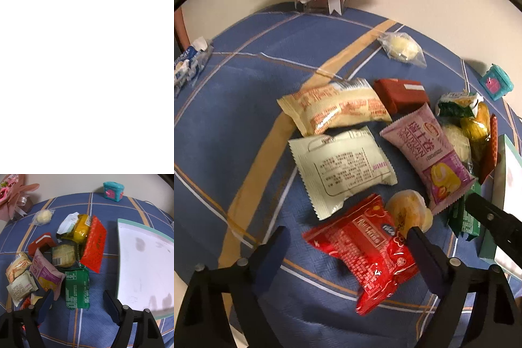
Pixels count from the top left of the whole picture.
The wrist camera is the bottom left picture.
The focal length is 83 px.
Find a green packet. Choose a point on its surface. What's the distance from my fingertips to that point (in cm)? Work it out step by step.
Where the fingertips would meet: pixel (78, 290), depth: about 12.9 cm
Green packet: pixel (77, 288), depth: about 13.8 cm
Ahead = object depth - fingertip depth = 13.8 - 12.9 = 0.9 cm
Right of the fingertips: about -0.1 cm
Down from the fingertips: about -0.3 cm
Total distance = sqrt(ahead^2 + right^2 + down^2) = sqrt(0.9^2 + (-0.1)^2 + (-0.3)^2) = 1.0 cm
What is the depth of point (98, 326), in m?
0.13
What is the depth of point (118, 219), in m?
0.16
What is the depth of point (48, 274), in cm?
13.6
